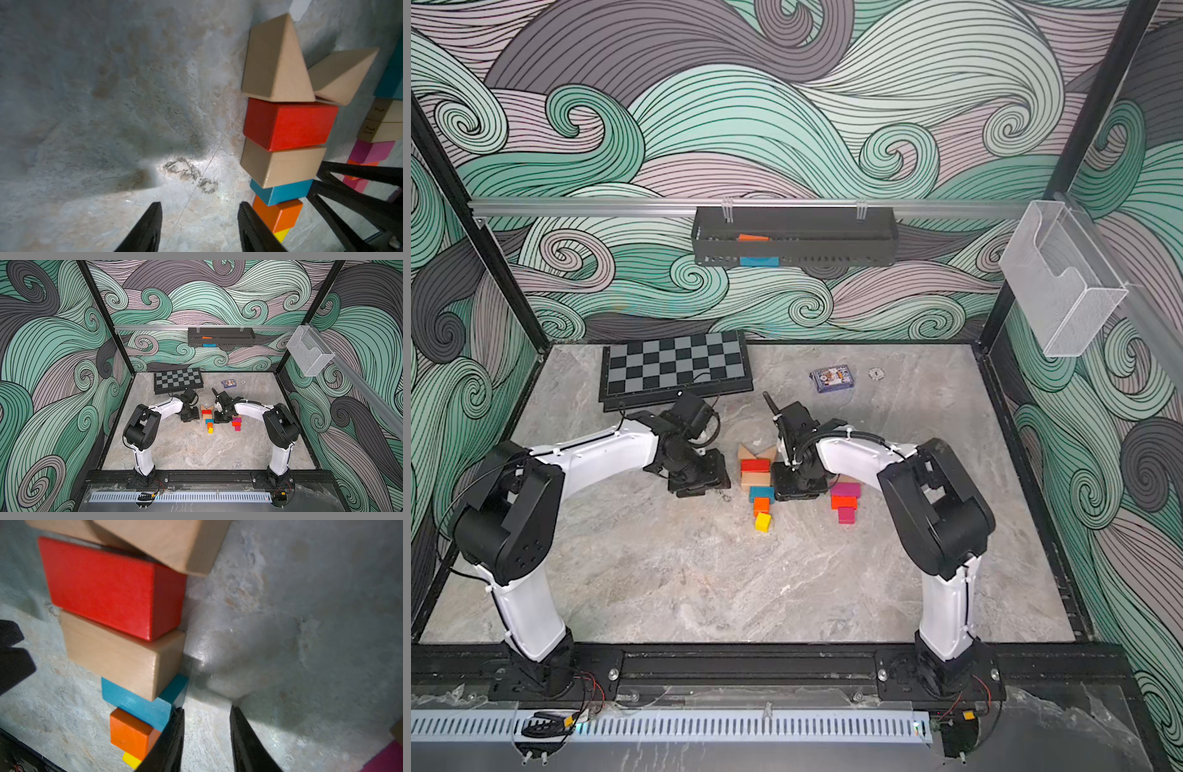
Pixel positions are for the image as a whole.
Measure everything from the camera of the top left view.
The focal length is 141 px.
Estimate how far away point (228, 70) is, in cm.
9.7
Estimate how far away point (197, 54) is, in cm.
8.7
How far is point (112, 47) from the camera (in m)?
0.072
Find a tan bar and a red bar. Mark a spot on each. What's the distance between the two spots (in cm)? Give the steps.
Tan bar: pixel (281, 165), depth ≈ 10.3 cm
Red bar: pixel (290, 124), depth ≈ 9.3 cm
Gap in the image plane ≈ 2.8 cm
Depth gap = 10.3 - 9.3 = 1.0 cm
Total distance = sqrt(gap in the image plane^2 + depth gap^2) = sqrt(2.8^2 + 1.0^2) = 3.0 cm
